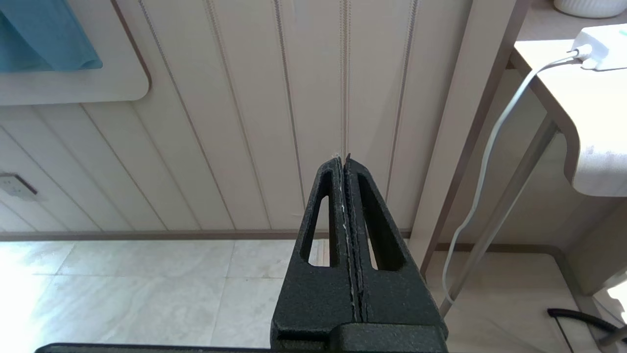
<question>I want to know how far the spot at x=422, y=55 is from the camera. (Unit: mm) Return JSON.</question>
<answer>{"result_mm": 577}</answer>
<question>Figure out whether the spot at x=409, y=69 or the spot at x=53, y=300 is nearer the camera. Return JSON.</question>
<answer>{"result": "spot at x=409, y=69"}</answer>
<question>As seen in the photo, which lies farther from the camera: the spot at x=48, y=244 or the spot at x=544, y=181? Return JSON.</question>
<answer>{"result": "spot at x=48, y=244"}</answer>
